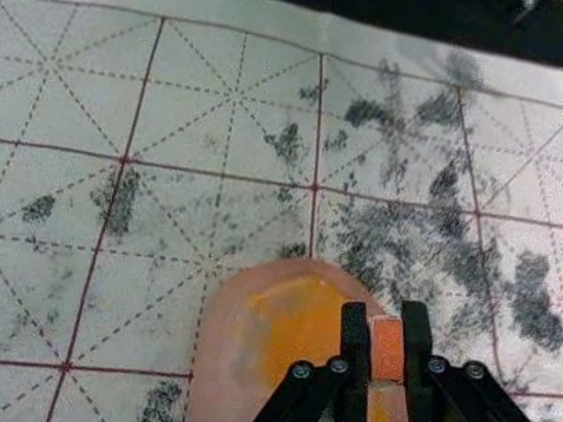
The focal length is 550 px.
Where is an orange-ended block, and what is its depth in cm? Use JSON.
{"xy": [386, 329], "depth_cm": 15.5}
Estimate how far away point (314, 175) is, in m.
0.303
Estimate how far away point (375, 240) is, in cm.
29.3
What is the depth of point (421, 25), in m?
0.402
